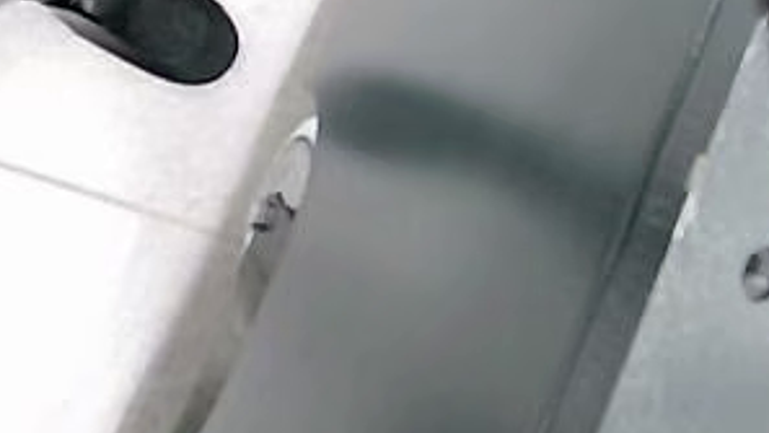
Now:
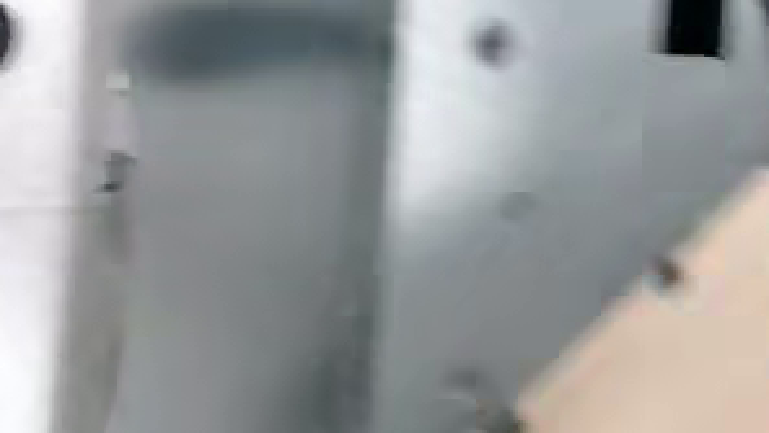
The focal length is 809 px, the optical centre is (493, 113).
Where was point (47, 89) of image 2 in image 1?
[241, 114]
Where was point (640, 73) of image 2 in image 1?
out of view
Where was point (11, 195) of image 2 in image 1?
[172, 199]
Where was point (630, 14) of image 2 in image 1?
out of view
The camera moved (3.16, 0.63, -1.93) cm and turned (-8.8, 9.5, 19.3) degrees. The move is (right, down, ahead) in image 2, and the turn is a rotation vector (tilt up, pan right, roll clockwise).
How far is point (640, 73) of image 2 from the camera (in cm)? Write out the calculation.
Match in image 1: out of view, so can't triangulate
Depth by eye ≈ 23.2 cm
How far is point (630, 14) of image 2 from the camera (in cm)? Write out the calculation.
Match in image 1: out of view, so can't triangulate
Depth by eye ≈ 22.9 cm
